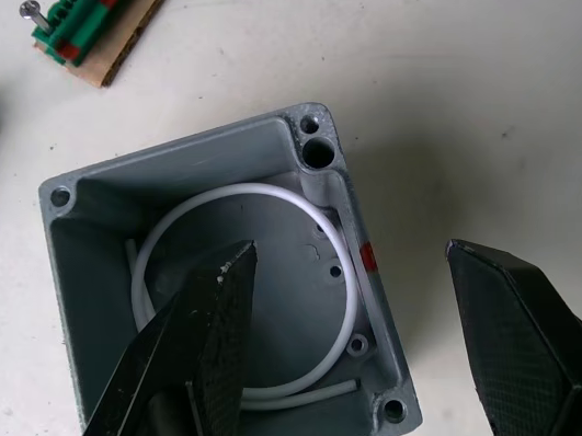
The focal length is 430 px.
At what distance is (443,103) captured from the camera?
0.443 ft

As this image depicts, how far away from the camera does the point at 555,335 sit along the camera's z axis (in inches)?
2.38

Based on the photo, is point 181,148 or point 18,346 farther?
point 18,346

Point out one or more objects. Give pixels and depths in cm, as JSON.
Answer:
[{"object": "grey box", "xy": [185, 168], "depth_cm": 11.2}]

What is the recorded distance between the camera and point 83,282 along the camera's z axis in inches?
4.19

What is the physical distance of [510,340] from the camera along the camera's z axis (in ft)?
0.229

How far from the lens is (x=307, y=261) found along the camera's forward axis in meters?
0.128

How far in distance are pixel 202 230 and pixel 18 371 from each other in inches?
3.00

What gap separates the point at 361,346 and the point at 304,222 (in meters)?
0.039

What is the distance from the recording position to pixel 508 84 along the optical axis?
0.134m

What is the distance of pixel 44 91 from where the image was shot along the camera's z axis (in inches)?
5.95

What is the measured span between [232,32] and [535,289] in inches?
4.96

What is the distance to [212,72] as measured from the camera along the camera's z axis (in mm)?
147

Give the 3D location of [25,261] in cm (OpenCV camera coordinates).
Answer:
(-8.6, 1.4, 14.3)

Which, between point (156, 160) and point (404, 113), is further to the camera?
point (404, 113)

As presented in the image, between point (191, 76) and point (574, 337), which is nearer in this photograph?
point (574, 337)

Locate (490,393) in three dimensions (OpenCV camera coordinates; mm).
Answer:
(38, 33, 79)
